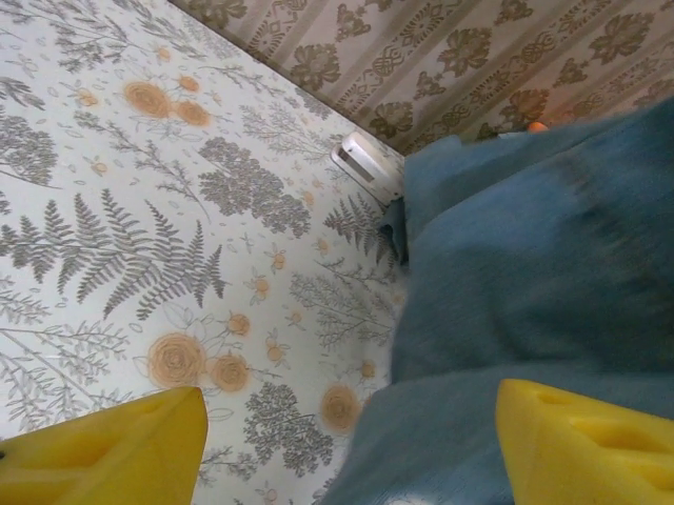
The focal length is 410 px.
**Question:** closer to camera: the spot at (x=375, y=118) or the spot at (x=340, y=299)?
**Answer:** The spot at (x=340, y=299).

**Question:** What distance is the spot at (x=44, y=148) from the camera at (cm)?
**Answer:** 29.2 cm.

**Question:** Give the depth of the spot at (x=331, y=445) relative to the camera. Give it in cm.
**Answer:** 33.6 cm.

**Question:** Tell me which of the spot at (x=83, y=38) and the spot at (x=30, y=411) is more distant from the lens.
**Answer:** The spot at (x=83, y=38).

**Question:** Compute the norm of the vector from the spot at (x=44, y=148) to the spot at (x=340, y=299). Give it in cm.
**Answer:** 27.5 cm.

